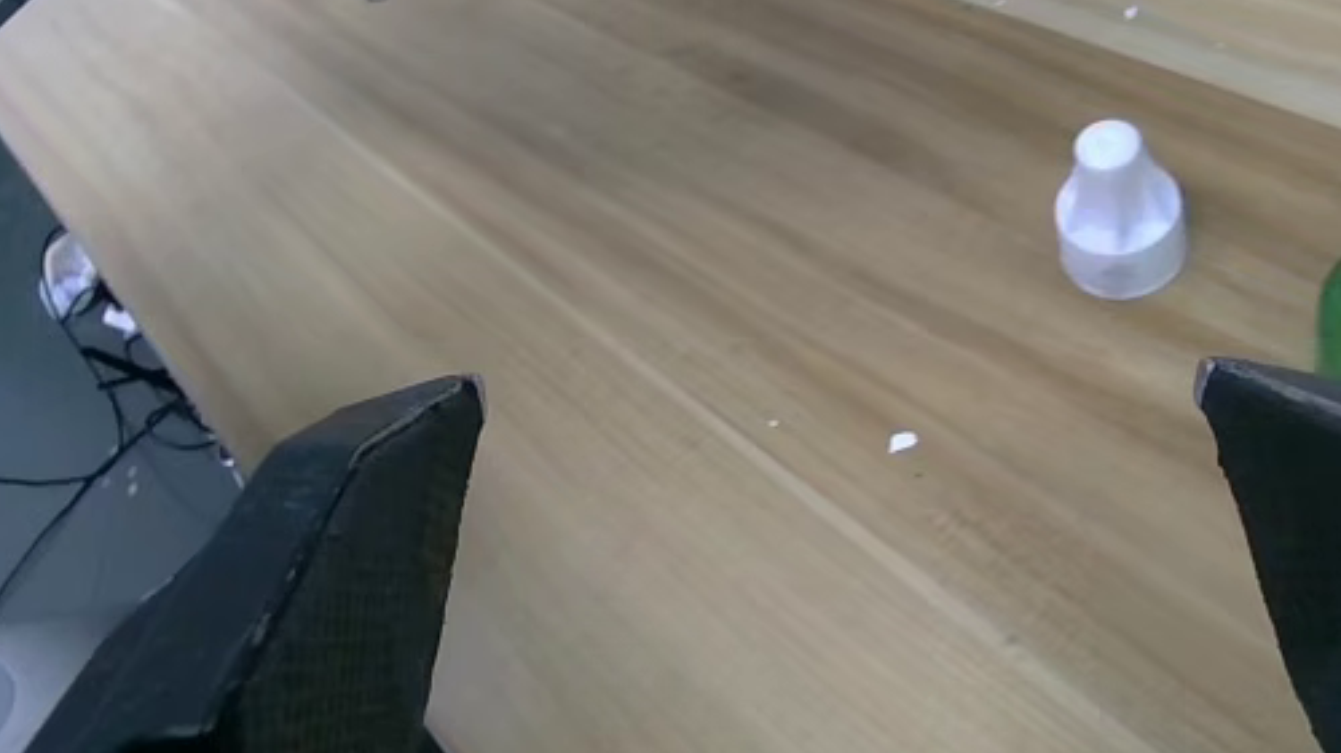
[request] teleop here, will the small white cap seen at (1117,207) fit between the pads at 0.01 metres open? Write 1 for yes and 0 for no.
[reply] 0
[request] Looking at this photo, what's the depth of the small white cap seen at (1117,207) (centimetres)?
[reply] 21.9
